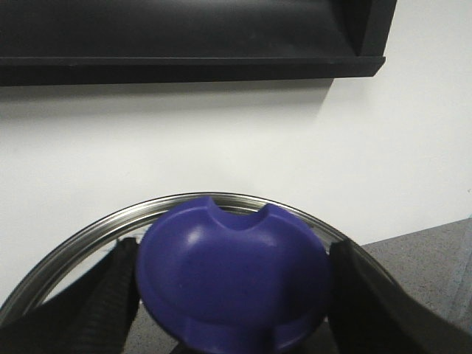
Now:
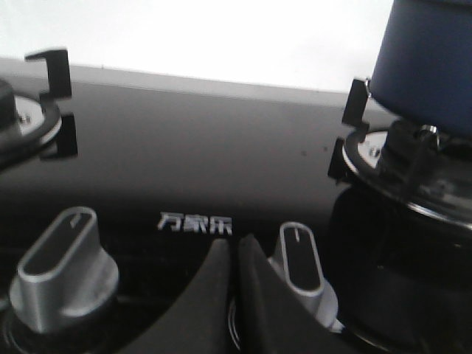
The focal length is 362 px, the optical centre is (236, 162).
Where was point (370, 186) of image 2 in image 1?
out of view
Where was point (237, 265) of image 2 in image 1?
on the gripper
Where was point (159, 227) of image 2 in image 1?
out of view
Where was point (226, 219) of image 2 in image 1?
out of view
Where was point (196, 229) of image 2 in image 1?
out of view
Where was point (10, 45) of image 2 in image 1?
out of view
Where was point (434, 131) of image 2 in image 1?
out of view
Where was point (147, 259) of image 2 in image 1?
out of view
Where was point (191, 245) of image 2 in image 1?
out of view
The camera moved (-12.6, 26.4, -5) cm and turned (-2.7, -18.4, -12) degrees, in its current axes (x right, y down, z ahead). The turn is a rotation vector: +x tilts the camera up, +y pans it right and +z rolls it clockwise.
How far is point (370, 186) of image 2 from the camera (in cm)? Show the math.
Match in image 1: out of view, so can't triangulate
Estimated depth ≈ 29.0 cm
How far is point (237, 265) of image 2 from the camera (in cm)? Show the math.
Match in image 1: it moves with the camera, so can't triangulate
Estimated depth ≈ 10.3 cm
